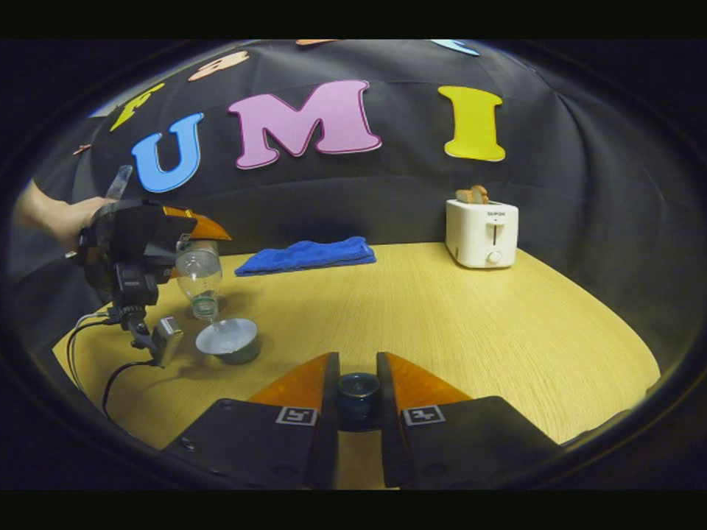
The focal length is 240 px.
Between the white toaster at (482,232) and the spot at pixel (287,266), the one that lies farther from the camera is the spot at pixel (287,266).
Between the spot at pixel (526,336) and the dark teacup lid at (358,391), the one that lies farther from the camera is the spot at pixel (526,336).
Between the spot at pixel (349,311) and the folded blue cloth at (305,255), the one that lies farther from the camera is the folded blue cloth at (305,255).
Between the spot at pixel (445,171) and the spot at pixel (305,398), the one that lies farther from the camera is the spot at pixel (445,171).
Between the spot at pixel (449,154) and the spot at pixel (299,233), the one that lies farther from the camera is the spot at pixel (299,233).
